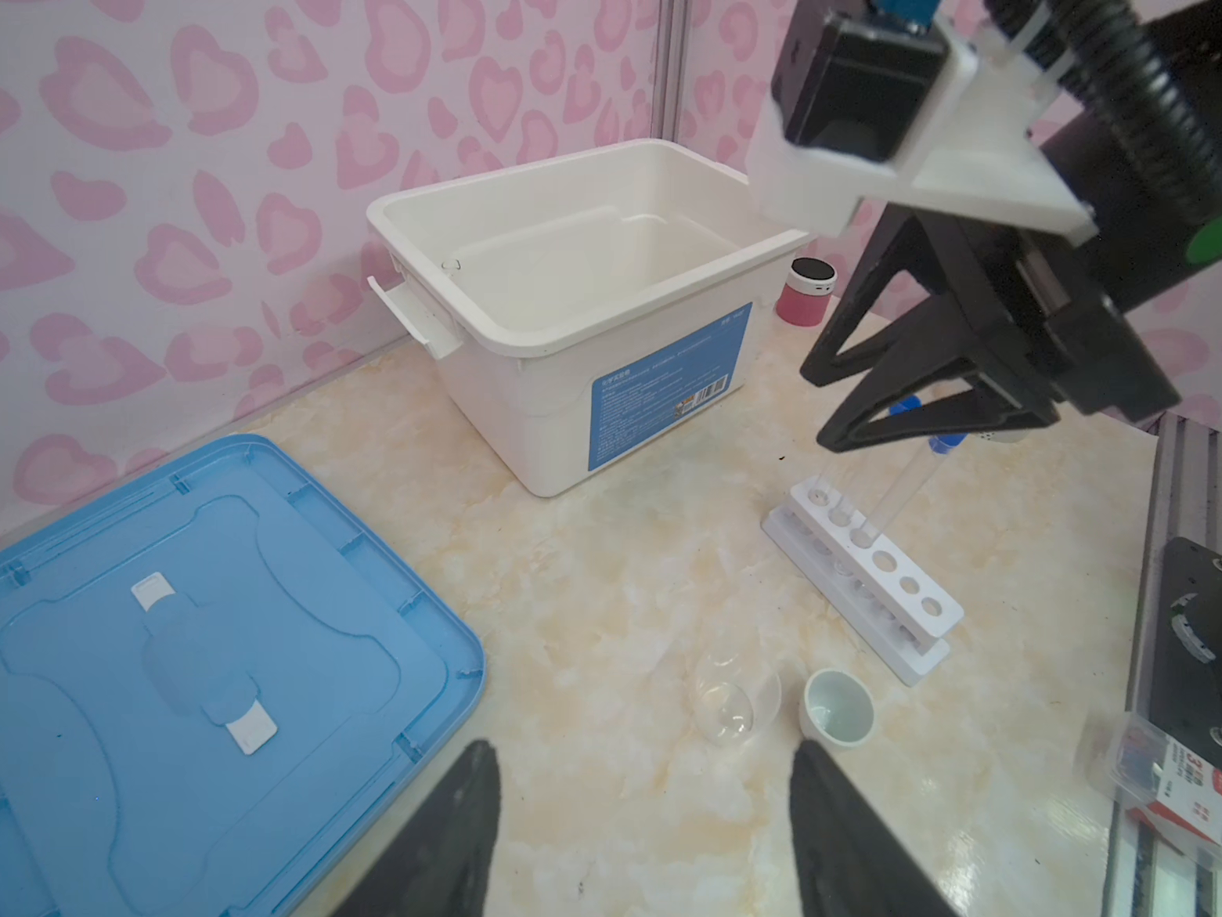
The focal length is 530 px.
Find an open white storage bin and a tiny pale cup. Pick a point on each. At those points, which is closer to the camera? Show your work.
Open white storage bin: at (527, 424), depth ≈ 38.4 cm
Tiny pale cup: at (840, 707), depth ≈ 34.4 cm
Depths: 34.4 < 38.4
Closer to the camera: tiny pale cup
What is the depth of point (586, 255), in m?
0.57
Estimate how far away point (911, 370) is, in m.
0.18
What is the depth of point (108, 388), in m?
0.43
